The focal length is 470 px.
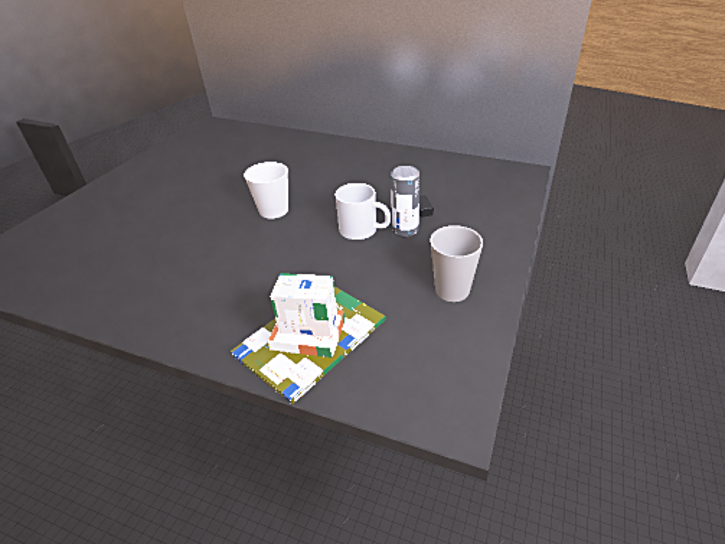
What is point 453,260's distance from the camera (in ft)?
2.321

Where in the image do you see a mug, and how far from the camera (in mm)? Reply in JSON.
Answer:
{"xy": [359, 214], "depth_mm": 888}

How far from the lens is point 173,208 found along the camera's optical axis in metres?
1.049

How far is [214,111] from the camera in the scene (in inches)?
58.31

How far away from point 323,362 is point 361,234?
12.29 inches

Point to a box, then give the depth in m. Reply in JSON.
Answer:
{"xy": [304, 305], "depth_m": 0.660}

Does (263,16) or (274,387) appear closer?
(274,387)

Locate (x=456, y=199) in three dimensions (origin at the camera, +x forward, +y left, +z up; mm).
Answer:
(1018, -207, 159)

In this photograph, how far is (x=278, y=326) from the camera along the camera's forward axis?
0.698 m

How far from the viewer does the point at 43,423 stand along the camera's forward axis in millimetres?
1500

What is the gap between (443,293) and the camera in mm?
774

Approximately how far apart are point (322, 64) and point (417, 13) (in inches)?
11.68

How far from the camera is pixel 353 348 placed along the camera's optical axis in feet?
2.351

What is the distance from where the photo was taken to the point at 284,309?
2.204ft

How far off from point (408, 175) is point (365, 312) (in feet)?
0.871

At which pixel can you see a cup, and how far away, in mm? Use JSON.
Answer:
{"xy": [268, 192], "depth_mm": 948}

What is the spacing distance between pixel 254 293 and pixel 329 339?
200 millimetres

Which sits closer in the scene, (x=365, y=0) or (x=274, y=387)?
(x=274, y=387)

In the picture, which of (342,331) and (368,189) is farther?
(368,189)

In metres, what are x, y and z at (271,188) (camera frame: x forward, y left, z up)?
(0.942, 0.180, 0.167)
